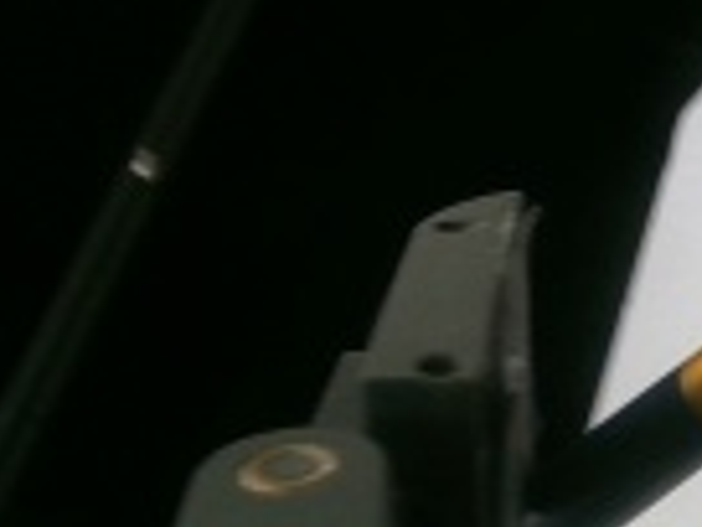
Of the point at (658, 80) and the point at (286, 384), the camera is farther from the point at (658, 80).
The z-distance from the camera to the point at (585, 105) is 1.40 metres.
Given the point at (637, 322) and the point at (7, 441), the farther one from the lens is the point at (7, 441).
The photo places the point at (203, 457) at a depth of 1.20 metres.
